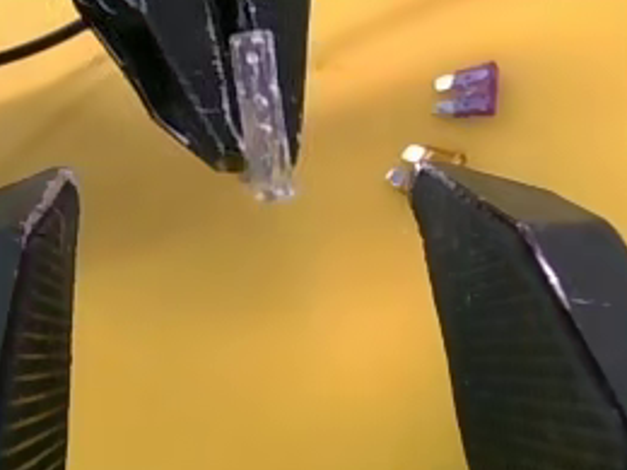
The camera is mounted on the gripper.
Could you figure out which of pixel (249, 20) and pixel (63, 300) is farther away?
pixel (249, 20)

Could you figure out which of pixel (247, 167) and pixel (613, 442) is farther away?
pixel (247, 167)

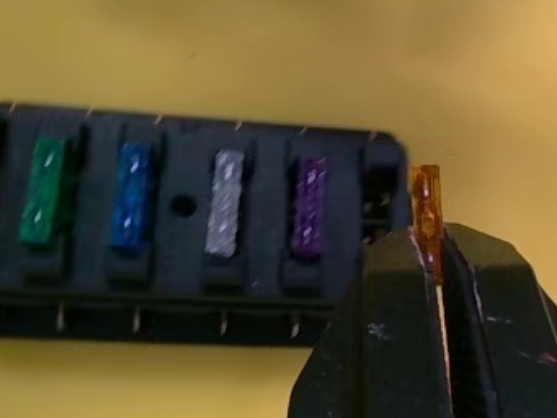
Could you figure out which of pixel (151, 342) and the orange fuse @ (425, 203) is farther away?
pixel (151, 342)

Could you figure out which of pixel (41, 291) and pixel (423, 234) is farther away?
pixel (41, 291)

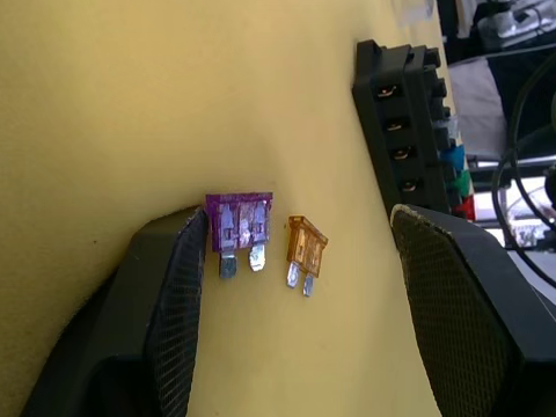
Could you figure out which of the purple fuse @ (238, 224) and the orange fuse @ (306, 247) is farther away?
the orange fuse

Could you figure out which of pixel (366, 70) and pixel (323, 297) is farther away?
pixel (366, 70)

